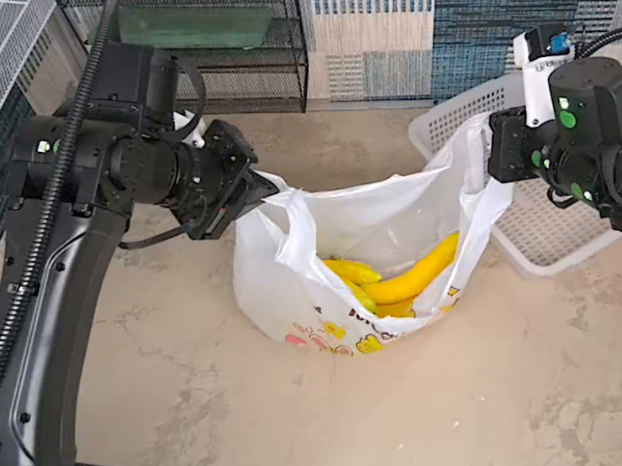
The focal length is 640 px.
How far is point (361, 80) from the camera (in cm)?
123.4
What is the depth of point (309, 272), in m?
0.71
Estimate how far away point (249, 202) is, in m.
0.62
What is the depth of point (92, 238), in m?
0.43
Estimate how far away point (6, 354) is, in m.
0.40
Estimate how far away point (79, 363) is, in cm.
43.6
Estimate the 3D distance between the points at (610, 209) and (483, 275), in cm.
52.9
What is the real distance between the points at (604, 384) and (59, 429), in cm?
71.7
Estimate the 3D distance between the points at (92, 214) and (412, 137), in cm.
66.6
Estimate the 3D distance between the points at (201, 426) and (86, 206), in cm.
54.7
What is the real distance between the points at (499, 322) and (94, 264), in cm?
64.8
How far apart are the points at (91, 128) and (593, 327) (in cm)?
76.0
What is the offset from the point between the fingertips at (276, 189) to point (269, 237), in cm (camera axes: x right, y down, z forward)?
-1.6, 5.6, 4.5
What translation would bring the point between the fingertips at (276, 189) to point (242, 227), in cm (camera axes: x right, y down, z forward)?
-4.7, 4.6, 4.8
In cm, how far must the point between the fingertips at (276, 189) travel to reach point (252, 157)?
10.7
